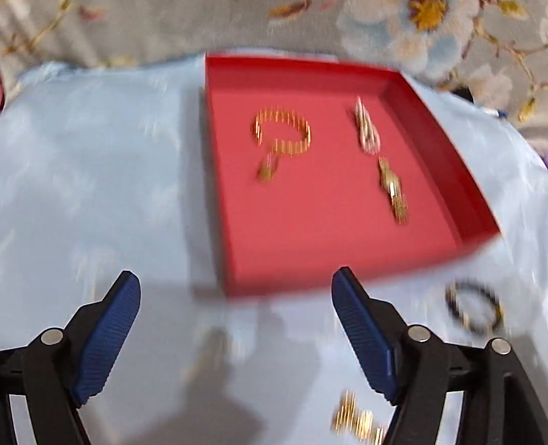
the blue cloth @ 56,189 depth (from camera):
222 mm
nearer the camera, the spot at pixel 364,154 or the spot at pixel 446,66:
the spot at pixel 364,154
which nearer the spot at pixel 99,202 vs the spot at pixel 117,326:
the spot at pixel 117,326
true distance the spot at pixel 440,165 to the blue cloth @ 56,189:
380 mm
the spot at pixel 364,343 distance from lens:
90 mm
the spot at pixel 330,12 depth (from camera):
335 mm
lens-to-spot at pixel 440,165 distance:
301 mm
